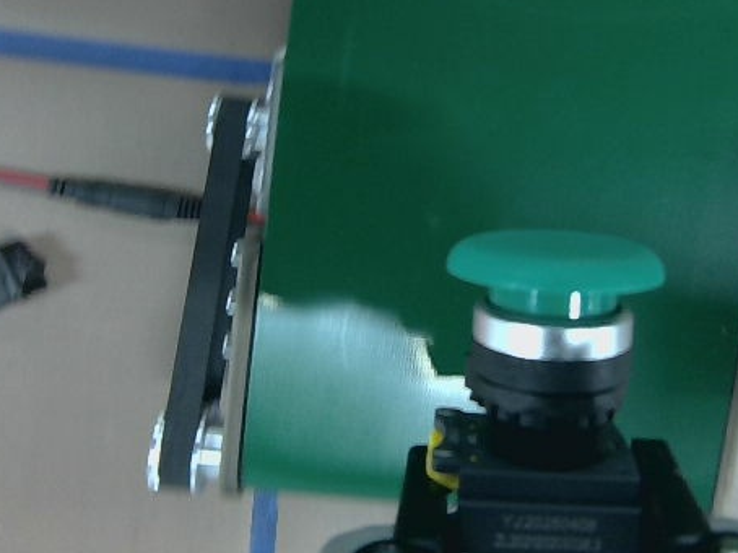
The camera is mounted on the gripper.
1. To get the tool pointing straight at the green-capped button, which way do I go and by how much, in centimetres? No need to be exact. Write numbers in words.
One centimetre to the right; five centimetres up.
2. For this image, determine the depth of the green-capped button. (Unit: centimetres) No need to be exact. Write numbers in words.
Fourteen centimetres.
